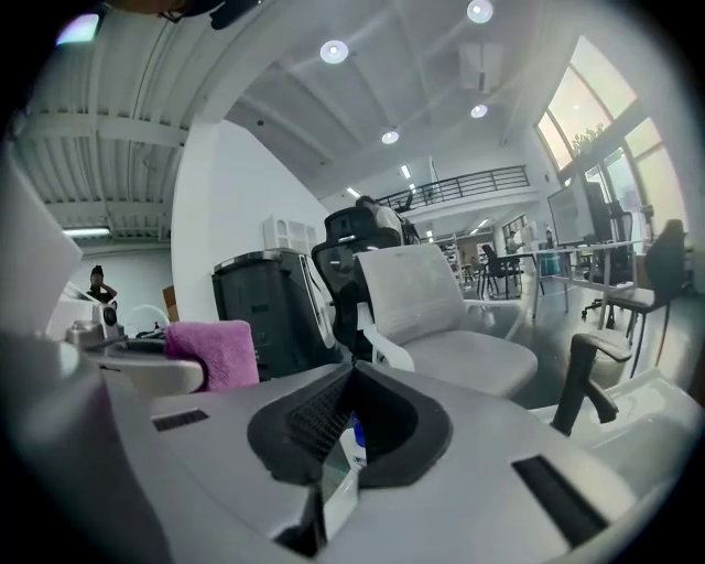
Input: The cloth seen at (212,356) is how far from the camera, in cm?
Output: ~9.1 cm
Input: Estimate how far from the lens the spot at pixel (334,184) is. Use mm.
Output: ~5960 mm
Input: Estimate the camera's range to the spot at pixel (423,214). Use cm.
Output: ~516.2 cm
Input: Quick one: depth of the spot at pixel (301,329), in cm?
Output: ~100.9 cm
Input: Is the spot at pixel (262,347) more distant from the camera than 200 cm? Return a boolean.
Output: False
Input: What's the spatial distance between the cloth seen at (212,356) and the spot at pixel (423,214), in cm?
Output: ~607.8 cm
